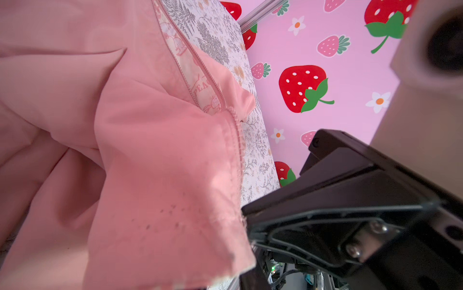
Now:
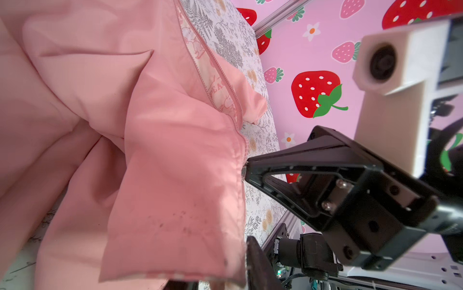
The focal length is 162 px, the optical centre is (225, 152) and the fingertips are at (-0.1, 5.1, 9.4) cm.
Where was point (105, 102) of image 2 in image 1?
[68, 109]
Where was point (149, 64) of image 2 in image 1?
[121, 63]
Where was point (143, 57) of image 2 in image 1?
[114, 56]
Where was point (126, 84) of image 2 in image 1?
[94, 87]
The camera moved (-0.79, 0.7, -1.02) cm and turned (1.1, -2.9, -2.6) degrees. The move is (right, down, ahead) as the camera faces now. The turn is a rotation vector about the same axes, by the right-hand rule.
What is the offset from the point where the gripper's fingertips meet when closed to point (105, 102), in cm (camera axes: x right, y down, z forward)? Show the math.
Same point in image 1: (68, 109)
Lens distortion: small
With the camera's turn undone = (68, 109) rotated by (-1.1, 2.9, 2.6) degrees = (86, 108)
Shift in x = 86 - 105 = -19 px
Pixels from centre = 86 - 225 = -139 px
Depth = (focal length * move right - pixels from centre * move ahead) / shift = (162 * (-0.79) - (-139) * (-1.02)) / (-19) = (-127.98 - 141.78) / (-19) = -269.76 / (-19) = 14.2 cm
Right of the camera: about -10.5 cm
Down from the camera: about -4.1 cm
Offset = (right, down, depth) - fingertips = (-10.5, -4.1, 14.2) - (-0.1, 5.1, 9.4) = (-10.4, -9.2, 4.8) cm
Would closing now pinch that exact spot? no
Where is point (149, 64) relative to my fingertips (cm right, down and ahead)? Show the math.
Same point in image 1: (121, 63)
Lens distortion: small
With the camera's turn undone = (121, 63) rotated by (-1.1, 2.9, 2.6) degrees = (137, 65)
Shift in x = 137 - 149 = -12 px
Pixels from centre = 137 - 225 = -88 px
Depth = (focal length * move right - pixels from centre * move ahead) / shift = (162 * (-0.79) - (-88) * (-1.02)) / (-12) = (-127.98 - 89.76) / (-12) = -217.74 / (-12) = 18.1 cm
Right of the camera: about -8.5 cm
Down from the camera: about -9.2 cm
Offset = (right, down, depth) - fingertips = (-8.5, -9.2, 18.1) - (-0.1, 5.1, 9.4) = (-8.4, -14.3, 8.7) cm
Would closing now pinch that exact spot? no
